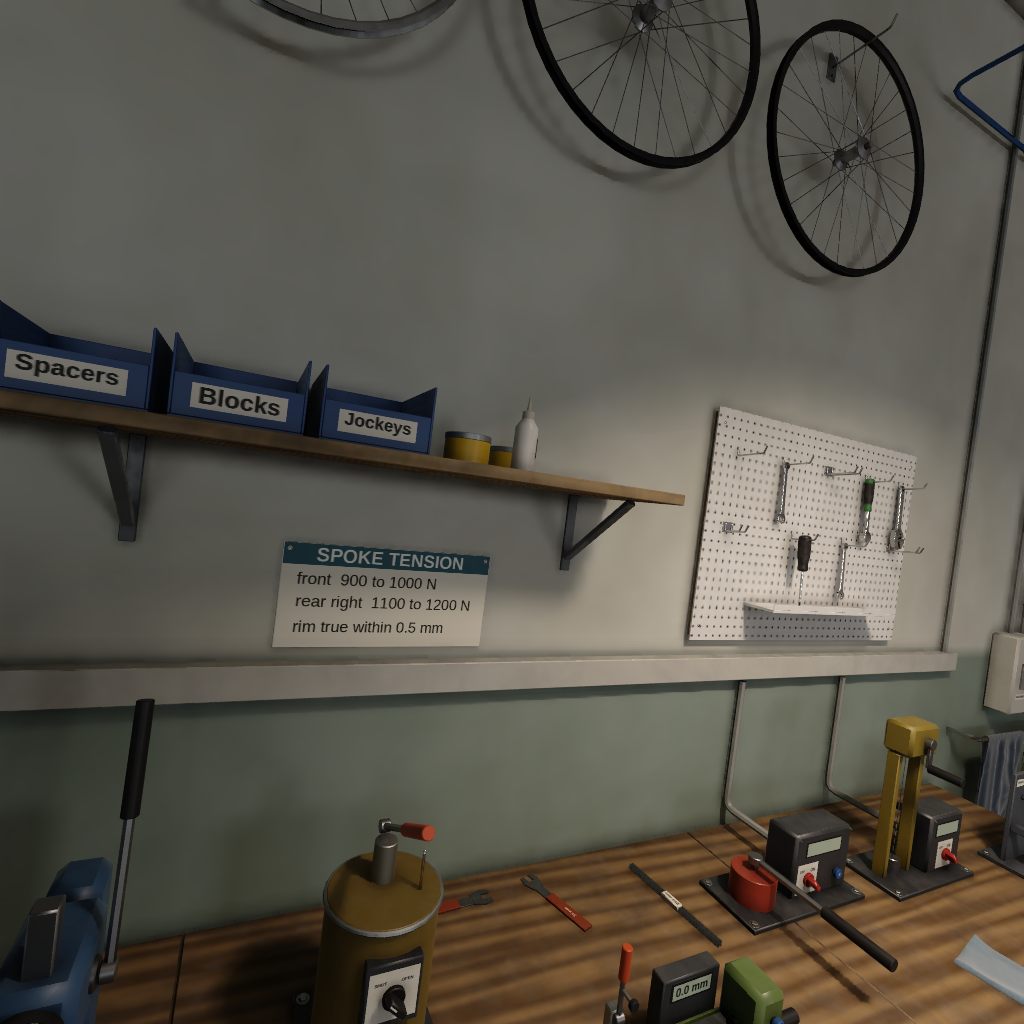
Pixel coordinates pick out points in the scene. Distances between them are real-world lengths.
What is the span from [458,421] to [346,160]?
518mm

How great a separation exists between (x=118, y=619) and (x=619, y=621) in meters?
1.03

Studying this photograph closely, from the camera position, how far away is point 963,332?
1.92 m

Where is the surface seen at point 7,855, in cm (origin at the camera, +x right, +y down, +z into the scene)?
(-80.4, 54.7, 86.9)

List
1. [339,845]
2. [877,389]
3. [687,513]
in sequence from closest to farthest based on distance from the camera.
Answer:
[339,845] < [687,513] < [877,389]

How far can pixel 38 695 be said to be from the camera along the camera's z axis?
843mm

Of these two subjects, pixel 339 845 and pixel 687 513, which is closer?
pixel 339 845

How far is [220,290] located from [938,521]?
228.7cm

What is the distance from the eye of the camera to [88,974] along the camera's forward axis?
1.963 ft

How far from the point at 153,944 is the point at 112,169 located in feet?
4.26

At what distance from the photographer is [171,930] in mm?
977

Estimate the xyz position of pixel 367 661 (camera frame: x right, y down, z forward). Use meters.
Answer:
(-0.286, 0.296, 1.078)

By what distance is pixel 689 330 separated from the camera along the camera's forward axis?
1388 mm

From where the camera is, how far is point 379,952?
0.75 m

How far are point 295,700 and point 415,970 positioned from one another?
48.5cm

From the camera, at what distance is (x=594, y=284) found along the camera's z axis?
125.8cm

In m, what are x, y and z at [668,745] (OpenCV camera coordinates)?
(0.419, 0.625, 1.459)

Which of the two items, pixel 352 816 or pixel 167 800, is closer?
pixel 167 800

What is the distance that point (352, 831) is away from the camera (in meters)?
1.11

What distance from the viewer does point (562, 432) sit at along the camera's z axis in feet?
4.10

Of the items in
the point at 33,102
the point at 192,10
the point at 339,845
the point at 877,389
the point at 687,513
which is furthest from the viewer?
the point at 877,389

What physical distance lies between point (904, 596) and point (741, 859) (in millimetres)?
1137

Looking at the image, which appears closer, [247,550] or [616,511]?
[247,550]
